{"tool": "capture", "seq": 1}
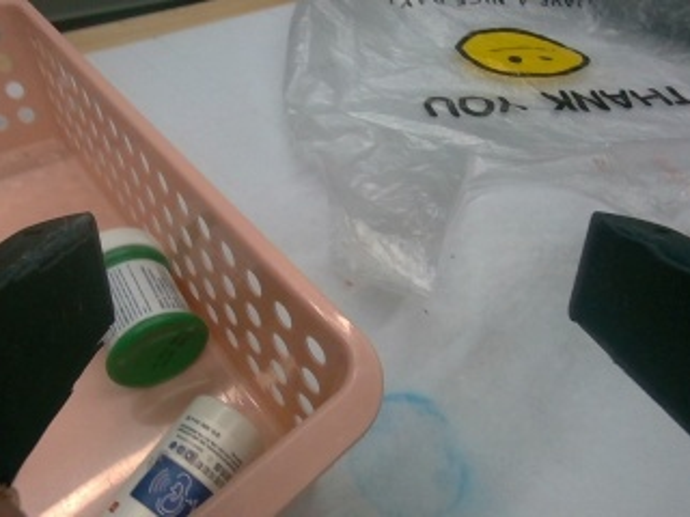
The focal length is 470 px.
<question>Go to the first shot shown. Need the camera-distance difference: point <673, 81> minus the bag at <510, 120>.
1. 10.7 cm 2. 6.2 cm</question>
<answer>2. 6.2 cm</answer>
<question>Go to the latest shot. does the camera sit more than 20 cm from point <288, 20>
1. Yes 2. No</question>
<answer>1. Yes</answer>
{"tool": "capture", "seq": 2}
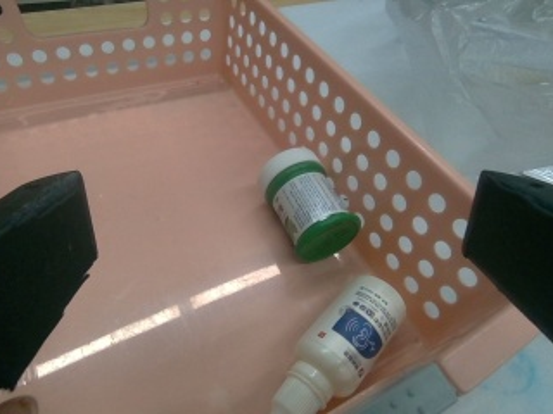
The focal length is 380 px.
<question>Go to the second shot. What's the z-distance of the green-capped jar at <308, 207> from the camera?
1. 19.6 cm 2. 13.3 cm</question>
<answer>1. 19.6 cm</answer>
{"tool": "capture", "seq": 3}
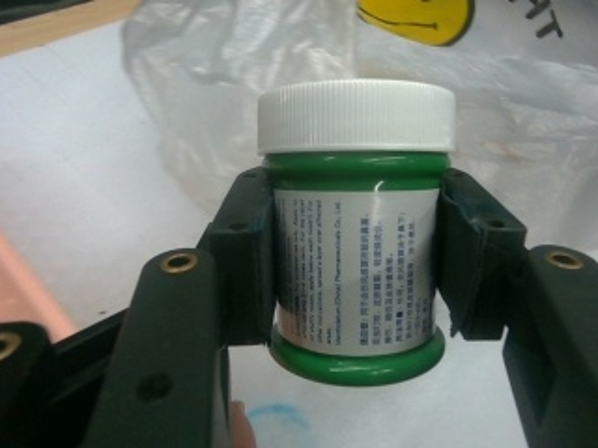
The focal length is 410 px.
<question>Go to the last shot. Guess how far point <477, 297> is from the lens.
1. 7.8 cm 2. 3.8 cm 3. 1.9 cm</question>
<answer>1. 7.8 cm</answer>
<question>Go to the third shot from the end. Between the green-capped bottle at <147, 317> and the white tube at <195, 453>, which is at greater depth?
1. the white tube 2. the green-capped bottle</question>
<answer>2. the green-capped bottle</answer>
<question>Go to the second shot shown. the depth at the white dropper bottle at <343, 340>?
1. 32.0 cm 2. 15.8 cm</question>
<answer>2. 15.8 cm</answer>
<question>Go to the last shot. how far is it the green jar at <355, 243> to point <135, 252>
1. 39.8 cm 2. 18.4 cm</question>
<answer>2. 18.4 cm</answer>
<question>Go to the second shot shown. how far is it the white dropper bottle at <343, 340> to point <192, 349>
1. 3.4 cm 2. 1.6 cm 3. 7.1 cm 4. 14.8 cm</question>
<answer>3. 7.1 cm</answer>
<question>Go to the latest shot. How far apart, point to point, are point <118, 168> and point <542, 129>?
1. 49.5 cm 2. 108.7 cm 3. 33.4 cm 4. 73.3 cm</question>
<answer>3. 33.4 cm</answer>
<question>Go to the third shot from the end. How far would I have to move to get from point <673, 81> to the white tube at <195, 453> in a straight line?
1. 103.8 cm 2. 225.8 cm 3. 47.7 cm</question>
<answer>3. 47.7 cm</answer>
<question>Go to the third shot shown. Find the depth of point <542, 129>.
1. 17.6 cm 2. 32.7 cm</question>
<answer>2. 32.7 cm</answer>
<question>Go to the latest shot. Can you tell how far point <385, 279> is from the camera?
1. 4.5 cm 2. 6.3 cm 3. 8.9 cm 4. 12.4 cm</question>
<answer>3. 8.9 cm</answer>
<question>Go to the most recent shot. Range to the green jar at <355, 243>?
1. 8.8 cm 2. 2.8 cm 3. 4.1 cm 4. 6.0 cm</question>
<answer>1. 8.8 cm</answer>
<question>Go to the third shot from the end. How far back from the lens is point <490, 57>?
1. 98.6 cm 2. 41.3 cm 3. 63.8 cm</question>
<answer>2. 41.3 cm</answer>
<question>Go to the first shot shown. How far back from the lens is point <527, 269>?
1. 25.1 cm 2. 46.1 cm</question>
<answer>1. 25.1 cm</answer>
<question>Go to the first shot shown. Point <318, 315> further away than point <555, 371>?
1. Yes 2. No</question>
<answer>2. No</answer>
